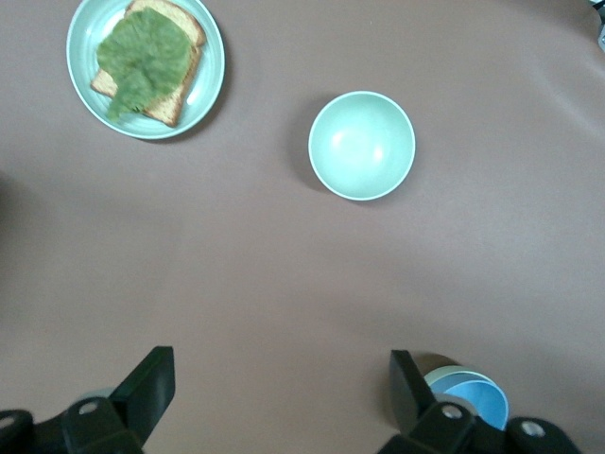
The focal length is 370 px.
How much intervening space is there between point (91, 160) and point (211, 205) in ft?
0.578

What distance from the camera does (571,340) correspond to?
56.5 cm

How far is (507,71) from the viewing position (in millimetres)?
506

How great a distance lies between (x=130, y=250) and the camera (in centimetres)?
52.4

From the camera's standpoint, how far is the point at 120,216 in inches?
20.35

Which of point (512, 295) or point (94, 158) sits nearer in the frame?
point (94, 158)

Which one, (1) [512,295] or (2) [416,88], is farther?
(1) [512,295]

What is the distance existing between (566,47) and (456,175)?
0.750 feet

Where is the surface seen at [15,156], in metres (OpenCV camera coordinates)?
(-0.400, -0.103, 0.500)

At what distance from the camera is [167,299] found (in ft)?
1.756

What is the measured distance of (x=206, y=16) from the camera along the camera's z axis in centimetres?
46.6

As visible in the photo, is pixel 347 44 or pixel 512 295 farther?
pixel 512 295

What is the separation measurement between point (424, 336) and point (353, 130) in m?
0.325

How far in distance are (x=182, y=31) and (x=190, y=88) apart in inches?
2.65

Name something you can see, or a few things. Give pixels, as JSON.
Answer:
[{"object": "blue bowl", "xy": [478, 401]}]

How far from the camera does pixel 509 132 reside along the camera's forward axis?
518 mm

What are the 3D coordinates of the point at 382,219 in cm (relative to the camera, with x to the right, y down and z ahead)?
(11.1, -1.6, 52.9)

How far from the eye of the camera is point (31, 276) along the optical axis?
525 mm
